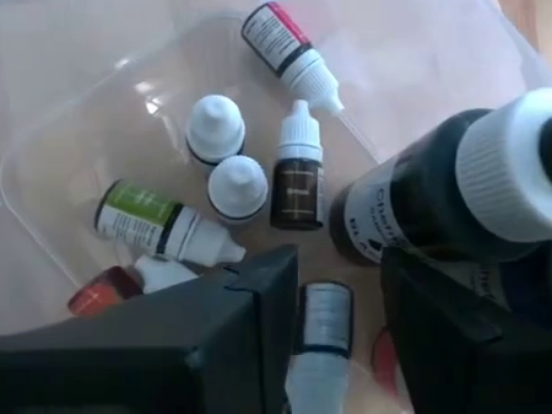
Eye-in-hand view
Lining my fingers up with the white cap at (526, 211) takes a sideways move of 24 mm to the right.
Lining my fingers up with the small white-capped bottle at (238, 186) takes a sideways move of 32 mm to the left.
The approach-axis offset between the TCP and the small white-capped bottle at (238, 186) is 23 mm.
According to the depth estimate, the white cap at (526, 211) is 61 mm from the camera.
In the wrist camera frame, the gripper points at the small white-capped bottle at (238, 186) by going up.
